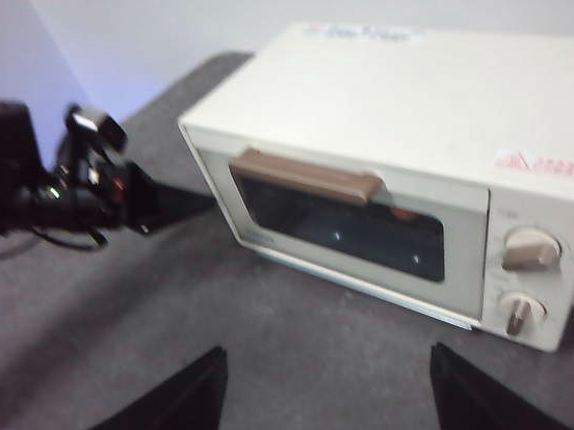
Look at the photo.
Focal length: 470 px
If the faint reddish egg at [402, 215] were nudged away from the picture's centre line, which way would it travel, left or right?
right
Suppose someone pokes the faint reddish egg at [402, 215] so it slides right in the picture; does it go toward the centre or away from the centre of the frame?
away from the centre
